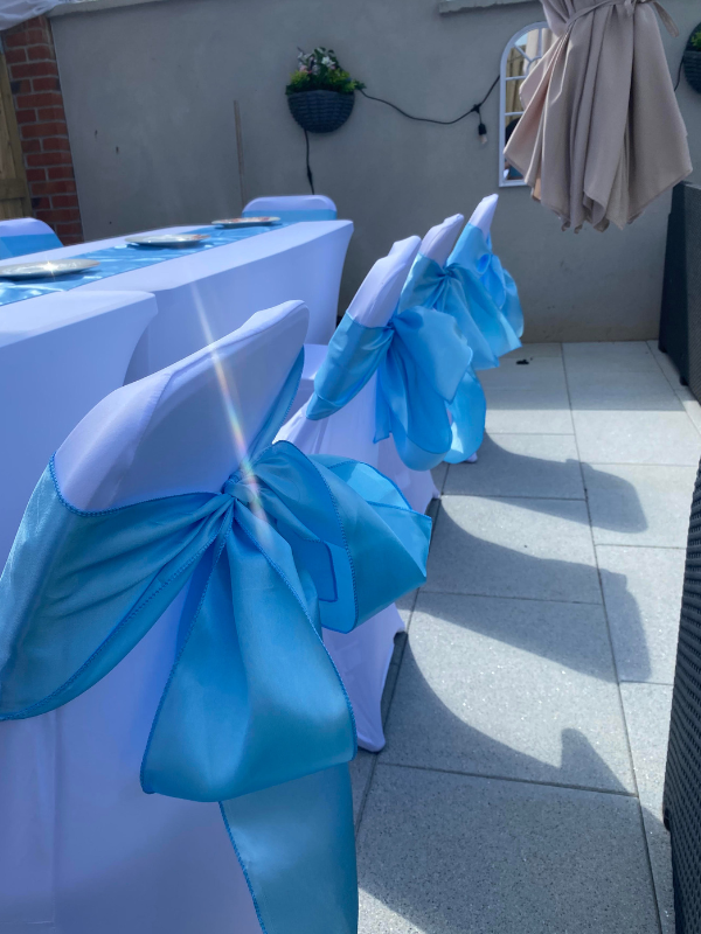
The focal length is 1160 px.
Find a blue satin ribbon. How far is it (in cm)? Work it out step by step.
Position in the image: (470, 387)
Endpoints: (428, 258), (477, 450)
Apparent size = √((477 − 428)² + (450 − 258)²) = 198 px
Physical size ≈ 57.2 cm
Distance from the camera = focal length × physical size ÷ apparent size = 1160 × 57.2 ÷ 198 = 335.1 cm
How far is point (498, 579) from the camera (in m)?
3.498
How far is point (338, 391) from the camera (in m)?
2.579
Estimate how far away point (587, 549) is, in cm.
364.8
